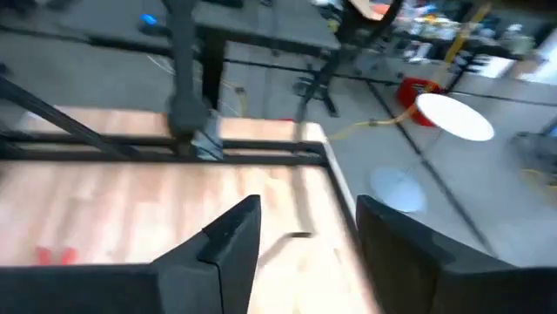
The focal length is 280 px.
<question>Let me check the distance from the surface at (305, 235) to the surface at (399, 80). [m] No need to be exact. Tell me briefly.</question>
<answer>Roughly 3.21 metres.</answer>
<question>depth of the surface at (266, 228)
[m] No need to be exact. Tell me briefly.</question>
<answer>0.60 metres or so.</answer>
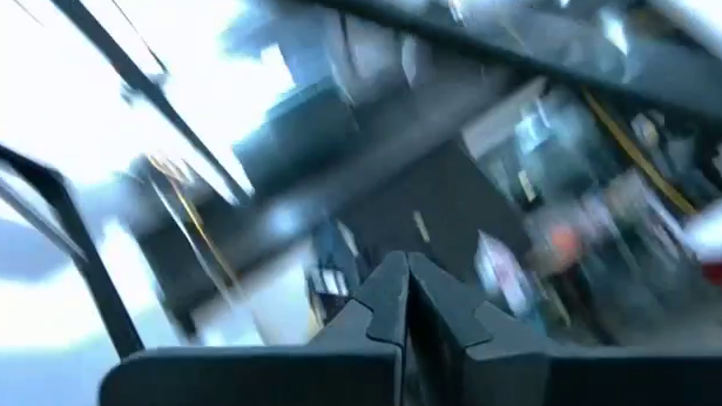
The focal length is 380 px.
<question>Let me check the distance from the surface at (209, 360) to the surface at (621, 379). [m] No need to be exact. Tell me briefly.</question>
<answer>Roughly 0.04 metres.</answer>
<question>depth of the surface at (450, 367)
[m] No need to be exact. Tell me briefly.</question>
<answer>0.06 metres or so.</answer>
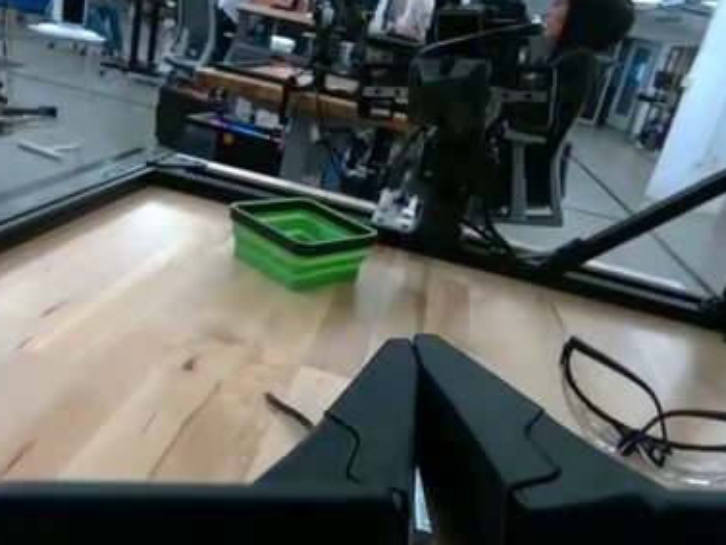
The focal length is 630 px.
<question>Let me check the distance from the surface at (465, 322) to the surface at (180, 355). [m] No need to be exact. Tell me briefly.</question>
<answer>Roughly 0.28 metres.</answer>
<question>depth of the surface at (382, 312)
[m] No need to be exact. Tell me briefly.</question>
<answer>0.59 metres or so.</answer>
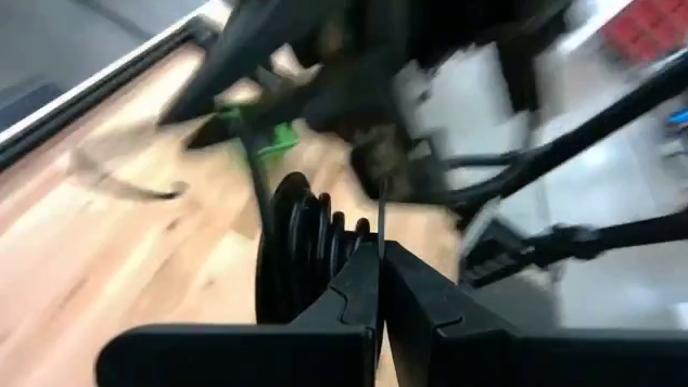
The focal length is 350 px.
<question>Let me check the distance from the surface at (290, 57) to the surface at (109, 74). [m] No need to be exact. Tell me briefly.</question>
<answer>Roughly 0.60 metres.</answer>
<question>depth of the surface at (290, 57)
[m] No need to be exact. Tell me briefly.</question>
<answer>0.14 metres or so.</answer>
